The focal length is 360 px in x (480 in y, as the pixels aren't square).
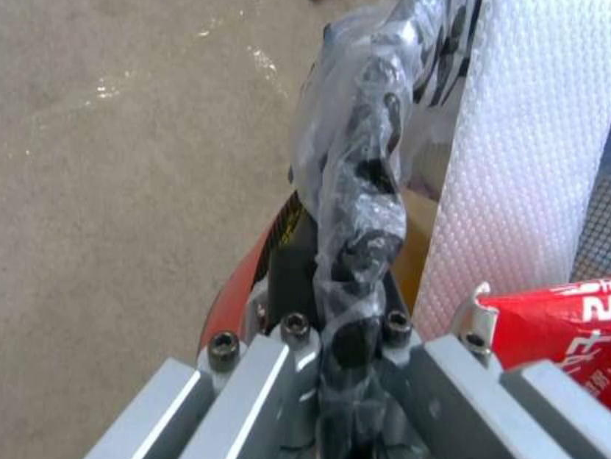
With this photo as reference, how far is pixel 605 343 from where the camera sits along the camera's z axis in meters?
0.119

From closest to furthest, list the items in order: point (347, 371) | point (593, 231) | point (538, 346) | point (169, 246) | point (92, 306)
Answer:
point (347, 371)
point (538, 346)
point (593, 231)
point (92, 306)
point (169, 246)

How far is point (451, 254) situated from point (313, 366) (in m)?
0.069

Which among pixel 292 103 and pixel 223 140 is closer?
pixel 223 140

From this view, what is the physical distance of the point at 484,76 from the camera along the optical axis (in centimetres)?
11.5

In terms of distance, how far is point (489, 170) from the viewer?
0.126m

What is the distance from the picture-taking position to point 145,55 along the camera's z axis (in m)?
0.610

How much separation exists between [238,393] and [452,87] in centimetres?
9.7

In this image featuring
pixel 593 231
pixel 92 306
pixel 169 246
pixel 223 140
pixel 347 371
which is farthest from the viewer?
pixel 223 140

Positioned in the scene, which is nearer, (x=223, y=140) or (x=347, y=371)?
(x=347, y=371)

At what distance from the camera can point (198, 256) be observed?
0.510m

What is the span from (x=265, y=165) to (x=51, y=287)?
0.339 meters

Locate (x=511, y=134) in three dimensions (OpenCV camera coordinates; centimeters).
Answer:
(7.0, -2.4, 12.5)

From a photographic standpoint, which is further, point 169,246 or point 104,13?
point 104,13

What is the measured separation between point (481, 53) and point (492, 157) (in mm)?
27

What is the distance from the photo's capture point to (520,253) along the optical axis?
0.142 meters

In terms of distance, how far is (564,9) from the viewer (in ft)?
0.390

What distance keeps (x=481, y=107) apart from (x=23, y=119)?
1.923 feet

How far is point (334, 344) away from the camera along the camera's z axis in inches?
3.56

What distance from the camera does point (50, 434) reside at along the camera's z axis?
1.202ft

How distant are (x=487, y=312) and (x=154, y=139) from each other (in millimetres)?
539

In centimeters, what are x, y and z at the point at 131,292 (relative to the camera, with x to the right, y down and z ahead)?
(-22.6, 6.1, 45.6)

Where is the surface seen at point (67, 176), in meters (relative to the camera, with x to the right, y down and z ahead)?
(-0.327, -0.054, 0.478)
